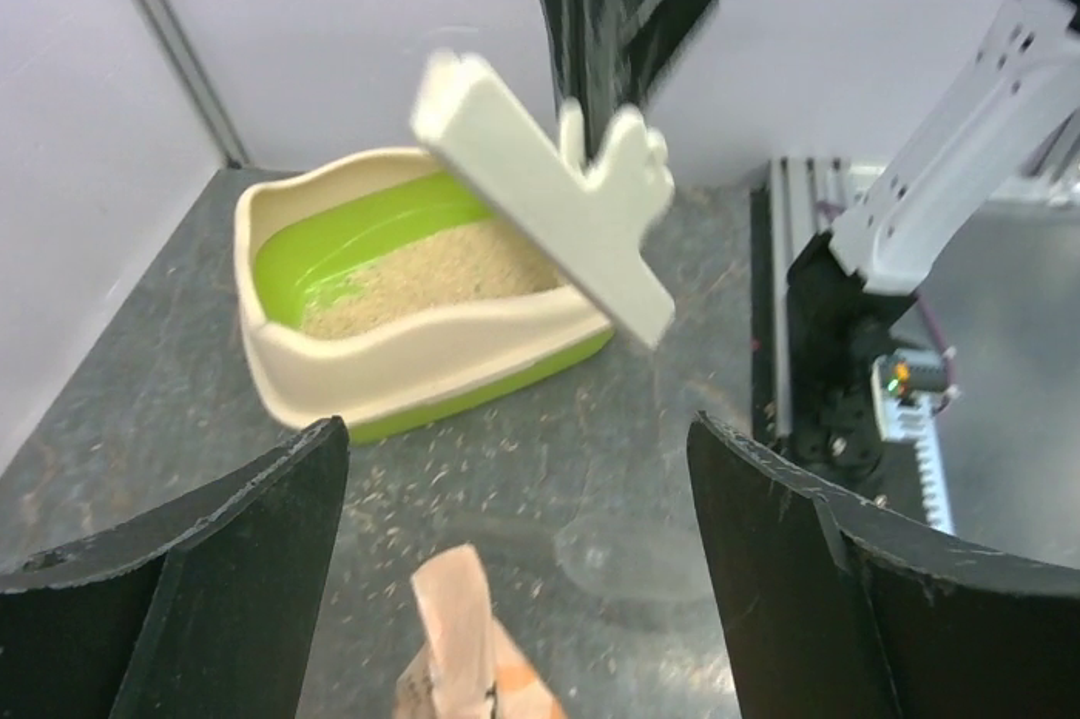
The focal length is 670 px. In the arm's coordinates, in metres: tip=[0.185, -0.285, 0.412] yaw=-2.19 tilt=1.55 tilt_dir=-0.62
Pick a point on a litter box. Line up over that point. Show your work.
Litter box: at (408, 372)
Where the gripper would land: below the image
Offset right in the image ~ -0.134 m
Offset up in the image ~ 0.246 m
Image right, in the arm's axes = (cos(yaw), sin(yaw)) = (cos(-2.19), sin(-2.19)) = (-0.580, -0.814)
Image up, in the arm's axes = (-sin(yaw), cos(yaw)) = (0.814, -0.580)
Move = offset right * image right + offset up * image up = -0.134 * (-0.580, -0.814) + 0.246 * (0.814, -0.580) = (0.278, -0.034) m
Target = tip + move = (0.185, -0.285) + (0.278, -0.034) = (0.463, -0.319) m
Length of the move = sqrt(0.278**2 + (-0.034)**2) = 0.280 m
Lined up to begin with (within 0.02 m)? 0.280 >= 0.02, so no
